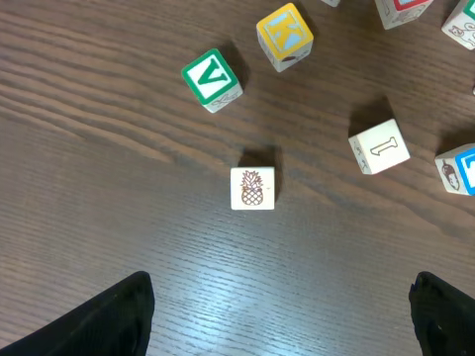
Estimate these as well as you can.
does the tool need to go right to center on the blue-lettered cube near column 471, row 169
Answer:
yes
does the tool need to go right to center on the green-lettered cube near column 212, row 80
Answer:
no
does the tool need to go right to center on the pineapple block near column 251, row 178
Answer:
no
